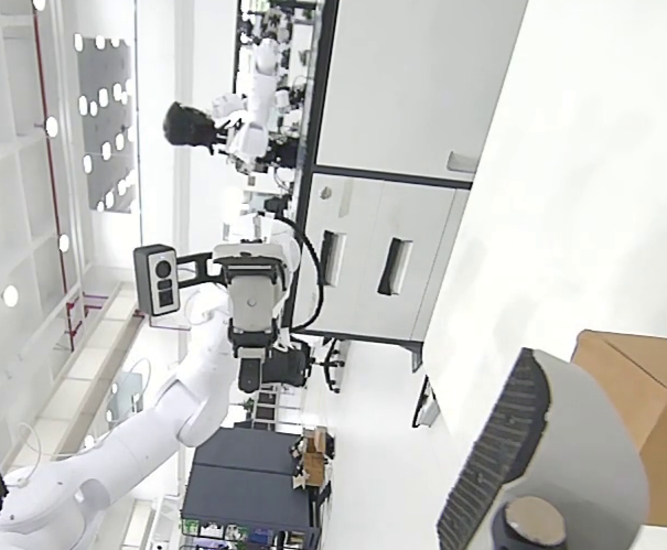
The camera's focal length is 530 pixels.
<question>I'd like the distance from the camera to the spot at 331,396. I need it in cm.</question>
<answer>Around 515.1 cm.</answer>
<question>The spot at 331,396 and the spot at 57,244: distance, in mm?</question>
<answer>Best guess: 3629 mm.</answer>
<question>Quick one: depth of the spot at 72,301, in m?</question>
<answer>Looks like 5.995 m.</answer>
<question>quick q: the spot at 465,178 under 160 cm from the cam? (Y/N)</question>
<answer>Y</answer>
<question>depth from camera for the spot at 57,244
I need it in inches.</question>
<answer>Around 232.3 in.</answer>
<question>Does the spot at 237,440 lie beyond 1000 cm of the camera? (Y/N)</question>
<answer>N</answer>
